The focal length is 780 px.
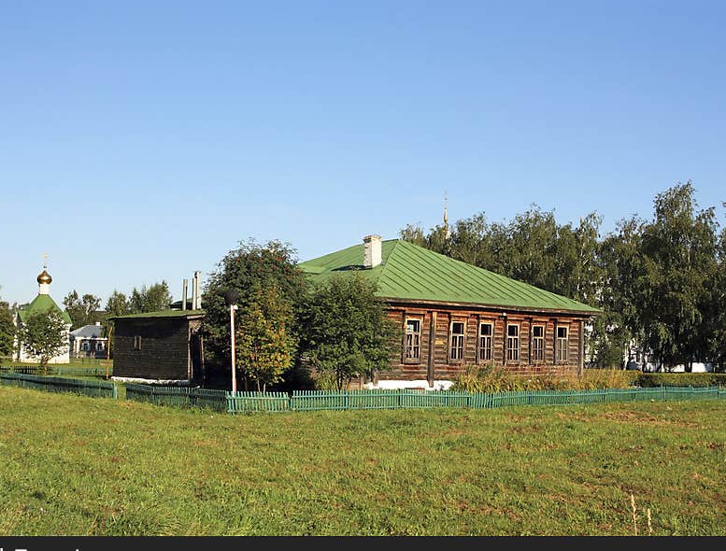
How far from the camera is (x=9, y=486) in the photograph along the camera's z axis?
11.1m

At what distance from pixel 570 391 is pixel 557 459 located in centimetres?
1345

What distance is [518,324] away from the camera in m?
37.0

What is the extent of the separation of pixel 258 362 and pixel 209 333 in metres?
4.62

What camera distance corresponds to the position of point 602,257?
57165 millimetres

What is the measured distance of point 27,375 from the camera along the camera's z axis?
3382 centimetres

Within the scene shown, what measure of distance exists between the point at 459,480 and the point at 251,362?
1432 centimetres

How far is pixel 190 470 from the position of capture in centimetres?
1338

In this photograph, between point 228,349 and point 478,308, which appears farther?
point 478,308

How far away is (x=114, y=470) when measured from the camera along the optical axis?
511 inches

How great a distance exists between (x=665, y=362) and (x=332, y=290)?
3449 centimetres

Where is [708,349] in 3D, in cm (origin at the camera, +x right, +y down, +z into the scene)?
(2244, 483, 5121)

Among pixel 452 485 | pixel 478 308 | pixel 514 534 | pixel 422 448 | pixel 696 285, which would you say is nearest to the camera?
pixel 514 534

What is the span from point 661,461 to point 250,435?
9088mm

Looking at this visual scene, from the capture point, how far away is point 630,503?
472 inches

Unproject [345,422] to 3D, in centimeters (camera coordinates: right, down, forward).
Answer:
(-49, 402, 2127)

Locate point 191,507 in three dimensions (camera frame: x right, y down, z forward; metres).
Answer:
(-2.31, 3.13, 10.41)

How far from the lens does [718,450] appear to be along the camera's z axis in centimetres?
1782

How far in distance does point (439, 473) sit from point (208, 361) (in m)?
21.3

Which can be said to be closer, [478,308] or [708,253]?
[478,308]

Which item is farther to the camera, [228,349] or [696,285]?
[696,285]

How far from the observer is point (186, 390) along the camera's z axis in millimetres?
24744

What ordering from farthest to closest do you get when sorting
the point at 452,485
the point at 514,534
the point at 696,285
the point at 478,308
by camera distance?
the point at 696,285, the point at 478,308, the point at 452,485, the point at 514,534
